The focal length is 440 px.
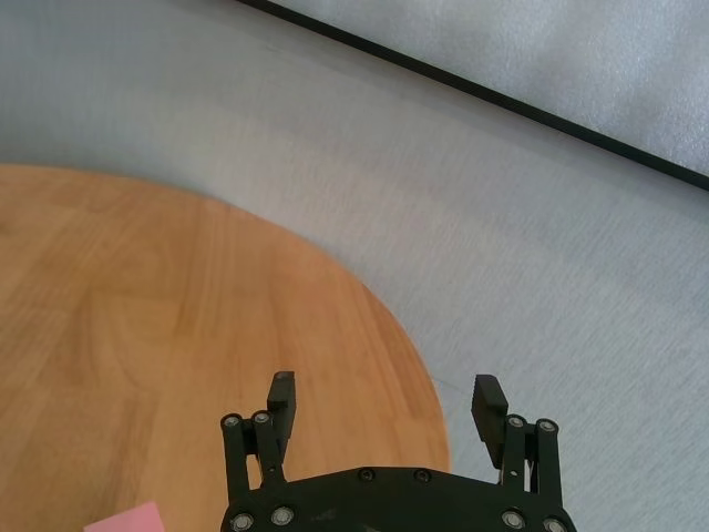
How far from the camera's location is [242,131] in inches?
21.72

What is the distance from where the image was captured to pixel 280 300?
1.458ft

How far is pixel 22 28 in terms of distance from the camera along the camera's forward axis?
1.892 ft

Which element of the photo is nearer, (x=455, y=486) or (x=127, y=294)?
(x=455, y=486)

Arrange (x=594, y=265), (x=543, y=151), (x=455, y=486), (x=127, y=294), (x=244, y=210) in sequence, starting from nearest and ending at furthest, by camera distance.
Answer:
(x=455, y=486), (x=127, y=294), (x=543, y=151), (x=594, y=265), (x=244, y=210)

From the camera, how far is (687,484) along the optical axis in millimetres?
570

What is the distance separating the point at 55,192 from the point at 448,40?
0.45 metres

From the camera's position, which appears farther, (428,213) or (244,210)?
(244,210)

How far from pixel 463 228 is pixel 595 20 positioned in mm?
237

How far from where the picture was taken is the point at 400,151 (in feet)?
1.66

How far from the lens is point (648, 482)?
23.03 inches

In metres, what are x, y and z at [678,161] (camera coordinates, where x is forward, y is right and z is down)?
(0.415, 0.311, -0.103)

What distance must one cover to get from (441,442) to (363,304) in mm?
182

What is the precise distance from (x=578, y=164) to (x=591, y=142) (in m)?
0.03

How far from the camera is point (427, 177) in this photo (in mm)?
511

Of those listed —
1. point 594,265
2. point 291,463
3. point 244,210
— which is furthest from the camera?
point 244,210

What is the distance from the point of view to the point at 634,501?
602mm

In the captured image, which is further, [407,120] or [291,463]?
[407,120]

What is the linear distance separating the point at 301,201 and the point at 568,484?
54.9 cm

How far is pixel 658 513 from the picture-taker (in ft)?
1.96

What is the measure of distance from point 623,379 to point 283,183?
0.49 m

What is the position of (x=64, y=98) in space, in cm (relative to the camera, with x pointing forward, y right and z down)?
(60.2, -40.3, -23.7)

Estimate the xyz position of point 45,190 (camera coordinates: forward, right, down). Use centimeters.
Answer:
(47.1, -33.6, -8.5)
